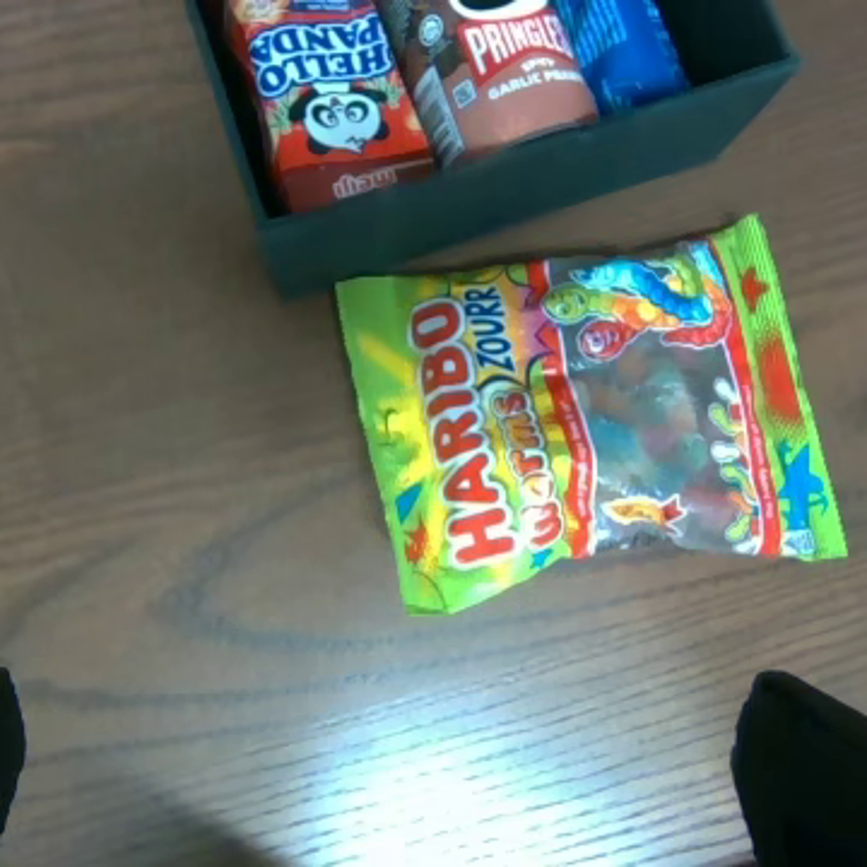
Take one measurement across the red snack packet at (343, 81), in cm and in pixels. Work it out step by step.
Physical size ≈ 5.4 cm
Edge pixels: (260, 108), (393, 66)
Size in the image = √((393 − 260)² + (108 − 66)²) = 139 px
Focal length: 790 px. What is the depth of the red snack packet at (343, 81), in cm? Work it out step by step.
Depth = focal length × physical size ÷ size in the image = 790 × 5.4 ÷ 139 = 30.7 cm
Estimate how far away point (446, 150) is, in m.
0.294
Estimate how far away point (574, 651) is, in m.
0.322
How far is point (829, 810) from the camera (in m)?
0.076
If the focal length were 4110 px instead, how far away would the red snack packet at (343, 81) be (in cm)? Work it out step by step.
Depth = focal length × physical size ÷ size in the image = 4110 × 5.4 ÷ 139 = 159.7 cm
